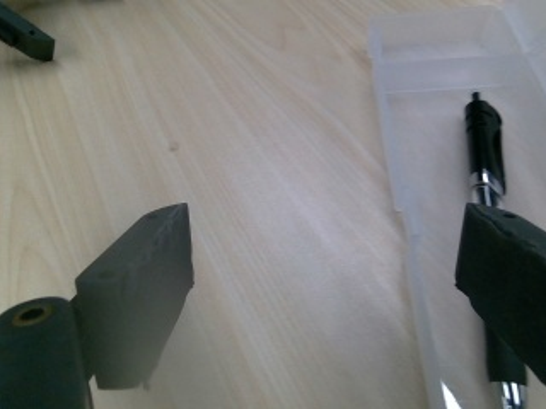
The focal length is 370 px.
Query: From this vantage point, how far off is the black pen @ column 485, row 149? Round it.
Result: 6 inches
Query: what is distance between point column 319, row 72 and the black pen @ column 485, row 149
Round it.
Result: 4 inches
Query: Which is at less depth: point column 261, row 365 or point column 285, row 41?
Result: Point column 261, row 365
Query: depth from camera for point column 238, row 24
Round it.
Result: 10 inches
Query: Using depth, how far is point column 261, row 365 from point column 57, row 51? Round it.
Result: 10 inches
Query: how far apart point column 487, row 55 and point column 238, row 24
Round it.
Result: 6 inches
